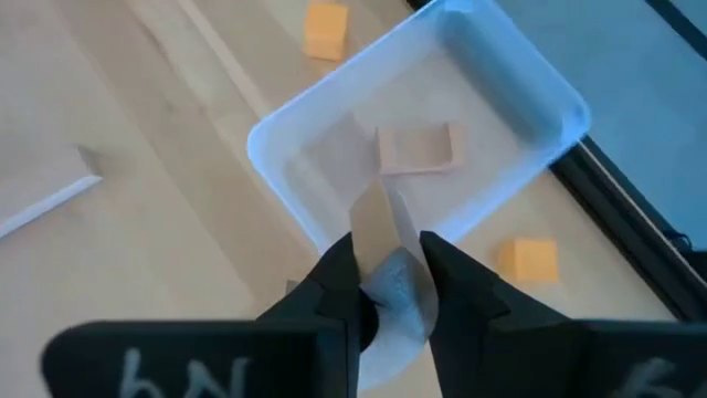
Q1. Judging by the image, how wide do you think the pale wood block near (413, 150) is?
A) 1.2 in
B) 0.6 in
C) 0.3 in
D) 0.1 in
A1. A

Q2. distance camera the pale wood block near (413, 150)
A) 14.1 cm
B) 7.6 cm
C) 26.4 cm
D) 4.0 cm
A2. C

